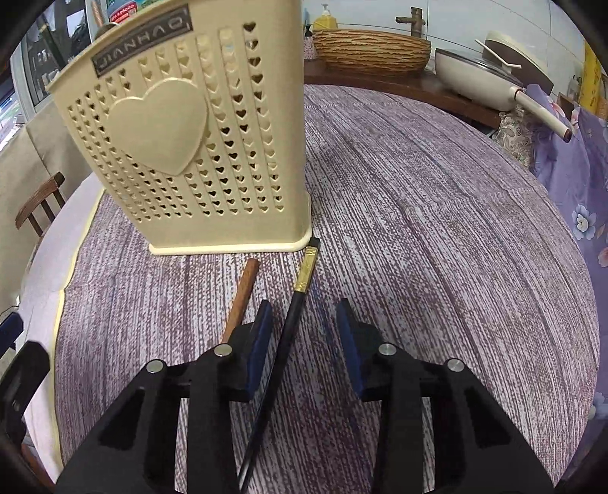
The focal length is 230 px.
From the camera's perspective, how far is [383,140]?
9.62 inches

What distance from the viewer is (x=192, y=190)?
0.11m

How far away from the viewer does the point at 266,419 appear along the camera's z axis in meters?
0.09

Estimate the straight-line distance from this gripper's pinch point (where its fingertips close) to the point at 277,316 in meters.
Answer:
0.02

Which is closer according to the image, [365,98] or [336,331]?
[336,331]

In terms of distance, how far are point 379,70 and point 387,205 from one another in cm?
56.1

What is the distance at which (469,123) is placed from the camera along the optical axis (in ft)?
1.46

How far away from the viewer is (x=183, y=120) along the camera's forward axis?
3.09 inches

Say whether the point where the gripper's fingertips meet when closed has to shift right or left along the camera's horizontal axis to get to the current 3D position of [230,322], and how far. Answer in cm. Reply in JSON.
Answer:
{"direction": "left", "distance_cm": 4.1}

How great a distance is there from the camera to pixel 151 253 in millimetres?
162

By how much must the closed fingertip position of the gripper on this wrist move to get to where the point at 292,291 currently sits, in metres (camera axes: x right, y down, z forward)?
(-0.007, -0.010, 0.008)

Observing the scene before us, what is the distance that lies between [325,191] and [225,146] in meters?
0.11

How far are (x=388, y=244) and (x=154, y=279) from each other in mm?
170

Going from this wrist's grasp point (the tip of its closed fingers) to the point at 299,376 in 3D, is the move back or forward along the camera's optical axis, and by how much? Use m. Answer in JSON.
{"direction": "back", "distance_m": 0.023}

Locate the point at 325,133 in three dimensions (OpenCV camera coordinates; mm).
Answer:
(26, -132, 251)

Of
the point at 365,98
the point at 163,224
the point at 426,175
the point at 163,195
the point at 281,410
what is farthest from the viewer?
the point at 365,98

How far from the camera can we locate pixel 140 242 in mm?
169

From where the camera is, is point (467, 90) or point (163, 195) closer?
point (163, 195)

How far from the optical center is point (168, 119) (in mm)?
76

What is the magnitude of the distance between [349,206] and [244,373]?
0.14 m

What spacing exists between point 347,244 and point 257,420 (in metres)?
0.12

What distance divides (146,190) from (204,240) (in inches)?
2.11

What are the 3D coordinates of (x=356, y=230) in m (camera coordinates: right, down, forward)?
(0.038, -0.011, 0.163)

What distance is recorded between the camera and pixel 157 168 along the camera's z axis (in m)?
0.10

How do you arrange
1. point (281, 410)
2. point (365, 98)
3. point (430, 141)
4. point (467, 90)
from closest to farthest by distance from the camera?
point (281, 410) → point (430, 141) → point (365, 98) → point (467, 90)

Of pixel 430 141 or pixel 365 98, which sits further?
pixel 365 98

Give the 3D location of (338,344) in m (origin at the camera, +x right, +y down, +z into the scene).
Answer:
(0.019, 0.052, 0.116)
